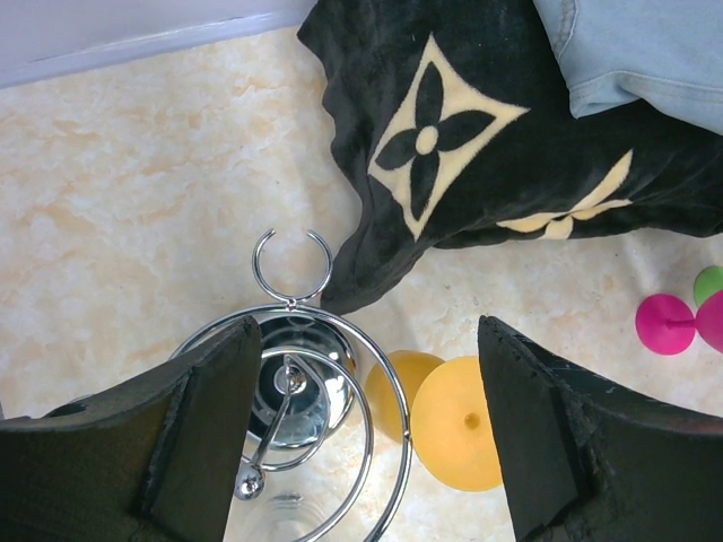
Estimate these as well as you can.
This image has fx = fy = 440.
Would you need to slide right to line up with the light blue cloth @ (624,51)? Yep.
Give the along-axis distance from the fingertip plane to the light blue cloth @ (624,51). Looks like 9.9 in.
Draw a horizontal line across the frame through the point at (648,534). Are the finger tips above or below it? The finger tips appear above the point at (648,534) in the frame.
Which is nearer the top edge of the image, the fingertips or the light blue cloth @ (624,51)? The light blue cloth @ (624,51) is closer to the top edge than the fingertips.
